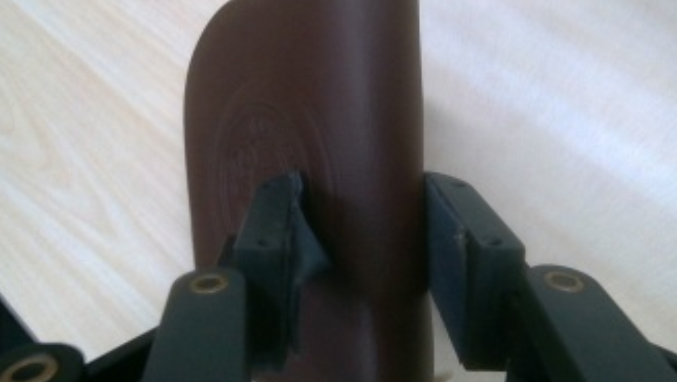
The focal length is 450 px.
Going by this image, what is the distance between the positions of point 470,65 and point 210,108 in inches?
3.32

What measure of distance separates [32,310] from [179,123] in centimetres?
10.8

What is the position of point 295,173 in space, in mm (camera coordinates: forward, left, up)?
(97, 9, 4)

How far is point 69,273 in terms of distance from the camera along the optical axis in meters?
0.188

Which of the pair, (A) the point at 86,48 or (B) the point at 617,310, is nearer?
(B) the point at 617,310

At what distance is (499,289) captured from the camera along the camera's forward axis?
7.5 cm

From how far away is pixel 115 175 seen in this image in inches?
7.21

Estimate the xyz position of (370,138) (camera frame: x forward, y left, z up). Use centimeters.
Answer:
(8.6, -0.6, 1.0)

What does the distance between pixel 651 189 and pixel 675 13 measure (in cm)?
5.2

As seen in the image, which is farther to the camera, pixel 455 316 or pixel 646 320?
pixel 646 320

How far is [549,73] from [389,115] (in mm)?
81

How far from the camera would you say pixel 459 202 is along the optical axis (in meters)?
0.087

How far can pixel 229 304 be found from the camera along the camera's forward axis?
2.51 inches

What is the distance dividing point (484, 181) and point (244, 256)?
96 mm

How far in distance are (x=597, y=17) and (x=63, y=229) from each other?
0.215 meters

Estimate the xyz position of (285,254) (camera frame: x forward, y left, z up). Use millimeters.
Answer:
(76, 9, -11)

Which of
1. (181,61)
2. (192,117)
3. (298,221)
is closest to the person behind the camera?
(298,221)

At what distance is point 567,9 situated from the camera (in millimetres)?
140

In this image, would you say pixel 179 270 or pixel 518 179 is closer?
pixel 518 179

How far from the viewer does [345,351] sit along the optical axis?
3.64 inches

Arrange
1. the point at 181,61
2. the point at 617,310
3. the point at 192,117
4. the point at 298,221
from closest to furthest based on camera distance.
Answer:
the point at 617,310
the point at 298,221
the point at 192,117
the point at 181,61

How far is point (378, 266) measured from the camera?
0.289 feet

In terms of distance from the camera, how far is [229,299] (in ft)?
0.212
